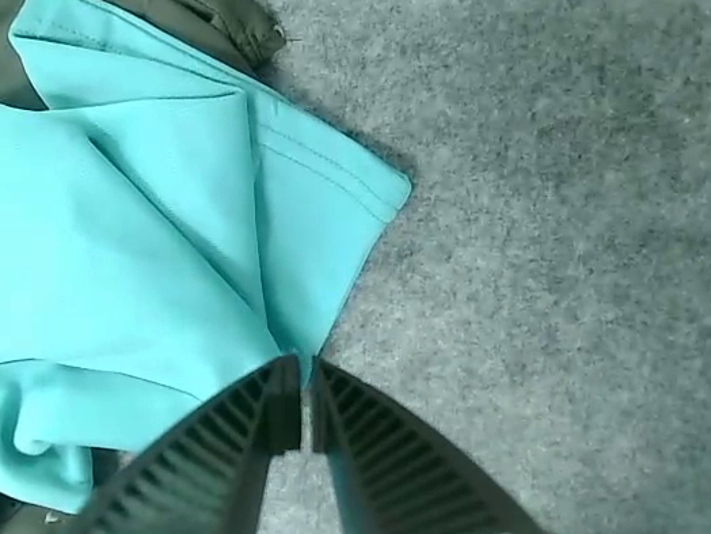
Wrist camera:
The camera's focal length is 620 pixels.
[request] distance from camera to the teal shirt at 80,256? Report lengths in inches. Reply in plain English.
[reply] The teal shirt at 80,256 sits 7.1 in from the camera.
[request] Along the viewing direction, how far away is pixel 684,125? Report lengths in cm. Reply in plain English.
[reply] Pixel 684,125 is at a depth of 21.9 cm.
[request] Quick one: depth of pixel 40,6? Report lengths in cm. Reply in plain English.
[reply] Pixel 40,6 lies at roughly 19.4 cm from the camera.
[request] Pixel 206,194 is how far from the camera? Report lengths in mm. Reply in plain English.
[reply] From the viewpoint of this photo, pixel 206,194 is 195 mm away.
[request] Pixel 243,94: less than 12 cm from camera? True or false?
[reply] false
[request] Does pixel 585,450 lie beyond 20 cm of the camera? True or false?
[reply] true
